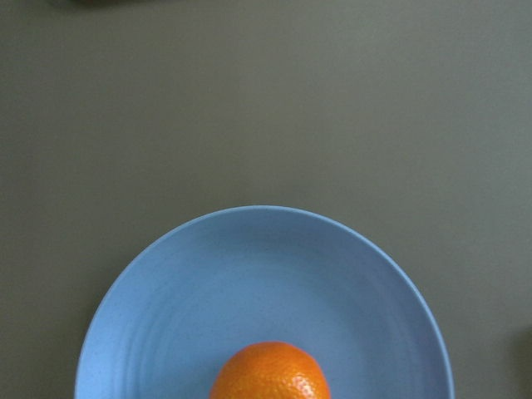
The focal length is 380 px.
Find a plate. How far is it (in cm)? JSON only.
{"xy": [250, 275], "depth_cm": 26.6}
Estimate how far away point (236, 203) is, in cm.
28.0
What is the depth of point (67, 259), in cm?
28.2
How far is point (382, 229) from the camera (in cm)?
27.1
